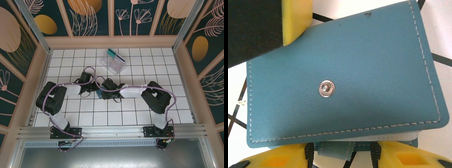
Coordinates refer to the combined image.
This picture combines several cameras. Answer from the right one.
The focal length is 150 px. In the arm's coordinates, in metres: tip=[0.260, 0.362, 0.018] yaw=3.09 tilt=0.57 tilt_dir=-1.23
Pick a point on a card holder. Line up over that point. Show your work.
Card holder: at (342, 81)
Going straight down, the gripper lands at: (342, 145)
Gap right in the picture ≈ 0.006 m
Gap up in the picture ≈ 0.037 m
Picture right, in the arm's axes = (cos(yaw), sin(yaw)) = (cos(3.09), sin(3.09)) = (-0.999, 0.052)
Picture up, in the arm's axes = (-sin(yaw), cos(yaw)) = (-0.052, -0.999)
Move = gap right × picture right + gap up × picture up = 0.006 × (-0.999, 0.052) + 0.037 × (-0.052, -0.999) = (-0.008, -0.037) m
Goal = tip + move = (0.260, 0.362) + (-0.008, -0.037) = (0.252, 0.325) m
Distance to move = √((-0.008)² + (-0.037)²) = 0.038 m
Already lined up (within 0.02 m)? 0.038 ≥ 0.02, so no
